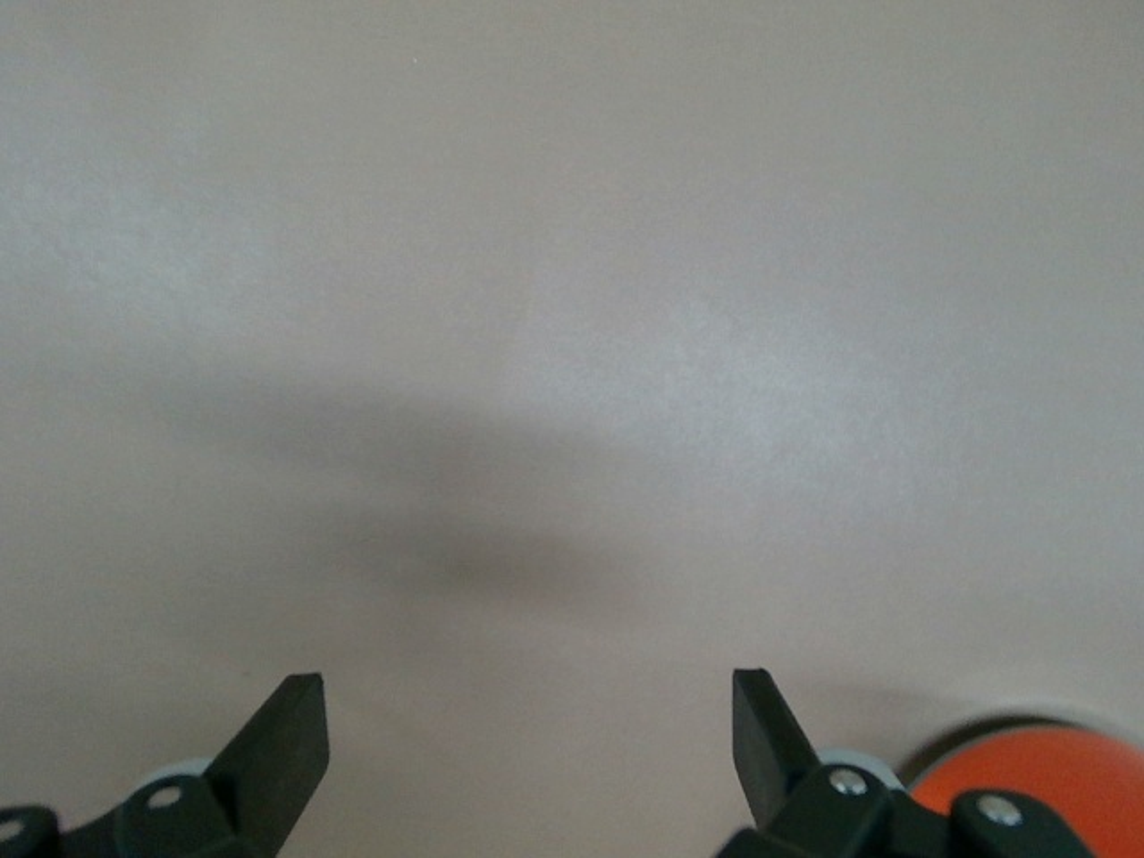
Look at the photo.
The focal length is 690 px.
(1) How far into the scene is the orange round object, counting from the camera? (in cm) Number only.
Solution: 31.4
